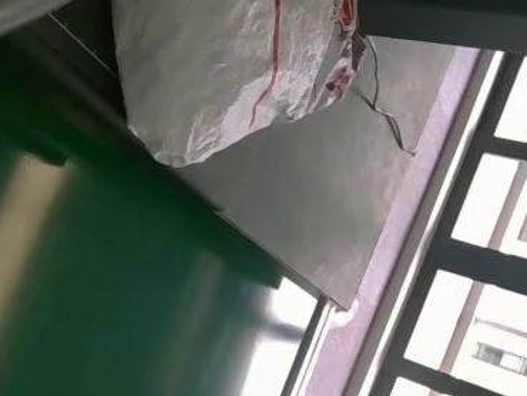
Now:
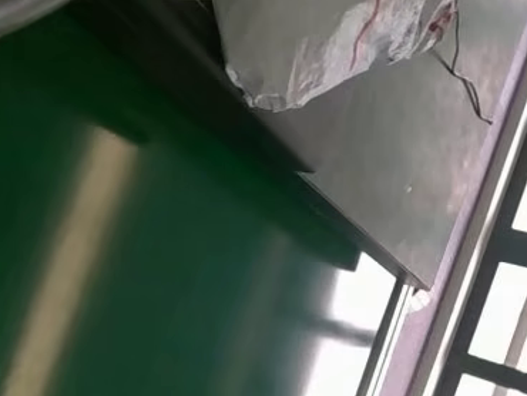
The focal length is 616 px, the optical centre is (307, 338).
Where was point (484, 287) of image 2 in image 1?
[422, 293]
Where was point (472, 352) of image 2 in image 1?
[407, 356]
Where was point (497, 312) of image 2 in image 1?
[434, 318]
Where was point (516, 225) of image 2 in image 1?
[455, 235]
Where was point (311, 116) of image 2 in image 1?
[218, 161]
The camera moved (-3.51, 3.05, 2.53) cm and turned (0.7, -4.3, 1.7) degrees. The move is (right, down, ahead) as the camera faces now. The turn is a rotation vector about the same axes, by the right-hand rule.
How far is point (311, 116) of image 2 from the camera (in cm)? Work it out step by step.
Same point in image 1: (218, 161)
Lens distortion: small
Corrected for the turn = (218, 161) rotated by (-0.7, 4.3, -1.7) degrees = (260, 173)
Disparity in y = 173 - 116 = 57 px
Pixels from centre = 173 - 338 = -165 px
Depth = (focal length × move down - pixels from centre × move ahead) / disparity = (616 × 3.05 - (-165) × 2.53) / 57 = (1878.8 - (-417.45)) / 57 = 2296.25 / 57 = 40.3 cm
